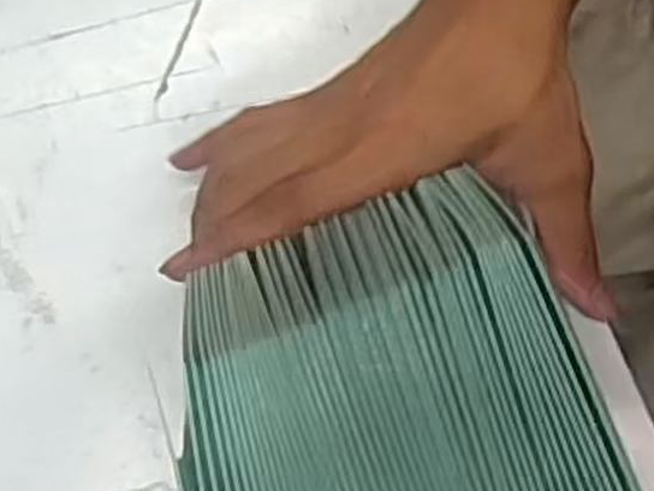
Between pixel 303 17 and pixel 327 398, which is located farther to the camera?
pixel 303 17

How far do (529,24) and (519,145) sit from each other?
4.3 cm

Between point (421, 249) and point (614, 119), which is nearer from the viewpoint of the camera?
point (421, 249)

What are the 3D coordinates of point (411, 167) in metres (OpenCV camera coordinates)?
(0.028, -0.026, 0.324)

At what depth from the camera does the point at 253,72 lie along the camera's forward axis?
0.43 metres

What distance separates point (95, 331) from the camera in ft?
1.34

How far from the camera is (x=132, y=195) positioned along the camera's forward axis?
42.4 centimetres

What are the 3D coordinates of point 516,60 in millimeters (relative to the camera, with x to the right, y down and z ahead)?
(66, -64, 336)

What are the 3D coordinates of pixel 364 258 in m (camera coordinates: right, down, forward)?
(0.012, 0.004, 0.313)

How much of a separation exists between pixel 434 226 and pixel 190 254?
82 millimetres

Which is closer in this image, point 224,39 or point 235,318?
point 235,318

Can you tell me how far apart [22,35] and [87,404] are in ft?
0.57

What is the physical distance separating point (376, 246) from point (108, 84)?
7.09 inches

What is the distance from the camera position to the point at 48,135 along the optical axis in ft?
1.40

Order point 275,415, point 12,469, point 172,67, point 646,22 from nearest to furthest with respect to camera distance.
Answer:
point 275,415
point 12,469
point 172,67
point 646,22

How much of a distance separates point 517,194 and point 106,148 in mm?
189

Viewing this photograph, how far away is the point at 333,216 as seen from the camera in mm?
321

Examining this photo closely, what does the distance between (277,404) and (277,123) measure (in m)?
0.12

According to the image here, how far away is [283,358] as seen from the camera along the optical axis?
30.2 cm

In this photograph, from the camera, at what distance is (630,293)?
488mm

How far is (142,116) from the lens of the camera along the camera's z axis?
1.408 feet

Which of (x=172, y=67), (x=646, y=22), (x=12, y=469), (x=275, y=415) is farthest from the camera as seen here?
(x=646, y=22)

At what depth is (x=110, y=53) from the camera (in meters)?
0.43
